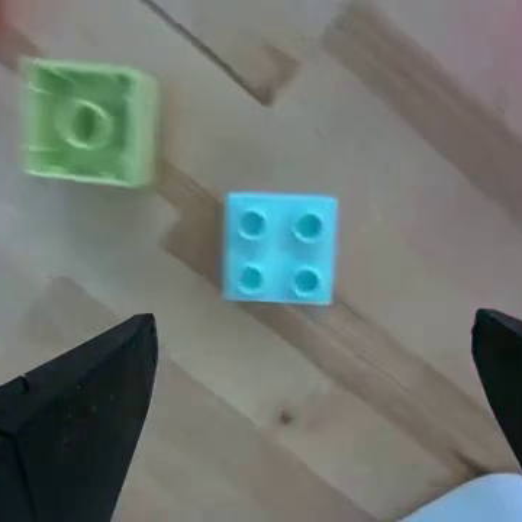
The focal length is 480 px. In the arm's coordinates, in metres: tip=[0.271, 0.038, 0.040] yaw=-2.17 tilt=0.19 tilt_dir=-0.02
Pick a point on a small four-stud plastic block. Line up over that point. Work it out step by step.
Small four-stud plastic block: at (277, 248)
Where the gripper would land: (329, 299)
Gap right in the image: about -0.015 m
Gap up in the image: about 0.015 m
Image right, in the arm's axes = (cos(yaw), sin(yaw)) = (cos(-2.17), sin(-2.17)) = (-0.564, -0.826)
Image up, in the arm's axes = (-sin(yaw), cos(yaw)) = (0.826, -0.564)
Move = gap right * image right + gap up * image up = -0.015 * (-0.564, -0.826) + 0.015 * (0.826, -0.564) = (0.021, 0.004) m
Target = tip + move = (0.271, 0.038) + (0.021, 0.004) = (0.292, 0.042) m
Distance to move = sqrt(0.021^2 + 0.004^2) = 0.021 m
Lined up already (within 0.02 m)? 0.021 >= 0.02, so no
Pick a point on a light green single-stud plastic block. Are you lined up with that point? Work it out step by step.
Light green single-stud plastic block: at (87, 122)
Where the gripper would land: (329, 299)
Gap right in the image: about -0.070 m
Gap up in the image: about 0.051 m
Image right, in the arm's axes = (cos(yaw), sin(yaw)) = (cos(-2.17), sin(-2.17)) = (-0.564, -0.826)
Image up, in the arm's axes = (-sin(yaw), cos(yaw)) = (0.826, -0.564)
Move = gap right * image right + gap up * image up = -0.070 * (-0.564, -0.826) + 0.051 * (0.826, -0.564) = (0.082, 0.029) m
Target = tip + move = (0.271, 0.038) + (0.082, 0.029) = (0.353, 0.067) m
Distance to move = sqrt(0.082^2 + 0.029^2) = 0.087 m
Lined up (within 0.02 m)? 0.087 >= 0.02, so no
